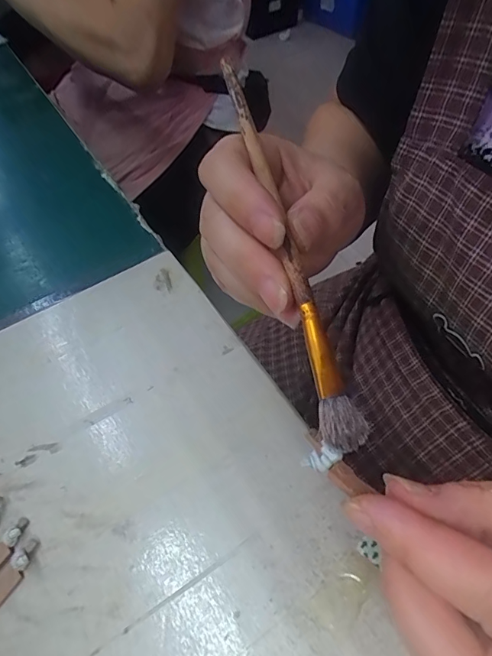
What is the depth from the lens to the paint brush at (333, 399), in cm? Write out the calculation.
Edge pixels: (220, 64), (362, 445)
Real span parallel to the image plane: about 15.6 cm
Span in pixels = sqrt((362 - 220)^2 + (445 - 64)^2) = 407 px
Focal length: about 440 px
Distance = focal length * real span / span in pixels = 440 * 15.6 / 407 = 16.9 cm
